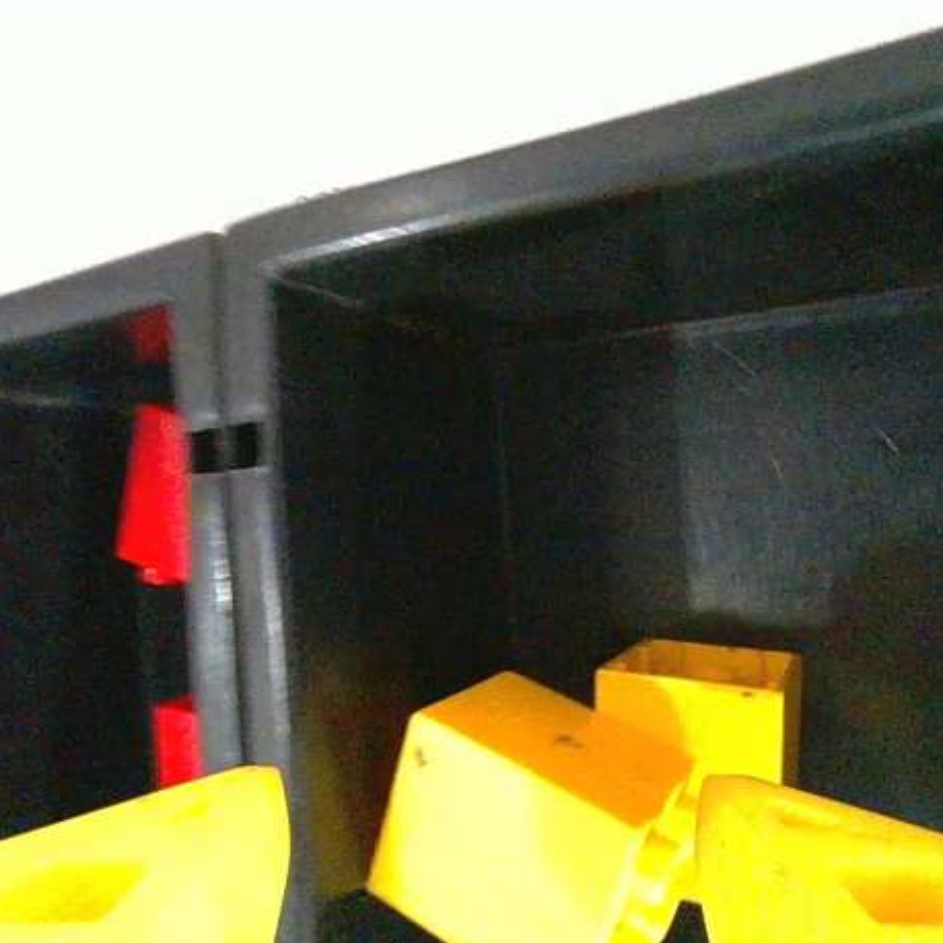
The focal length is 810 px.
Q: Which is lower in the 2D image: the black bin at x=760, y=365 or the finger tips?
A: The finger tips
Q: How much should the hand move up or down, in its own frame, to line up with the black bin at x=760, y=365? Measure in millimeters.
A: 29 mm up
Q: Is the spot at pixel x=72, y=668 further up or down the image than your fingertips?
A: Up
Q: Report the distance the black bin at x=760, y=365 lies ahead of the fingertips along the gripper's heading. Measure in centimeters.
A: Roughly 8.7 cm
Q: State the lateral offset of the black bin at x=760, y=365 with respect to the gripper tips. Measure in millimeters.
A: 52 mm to the right
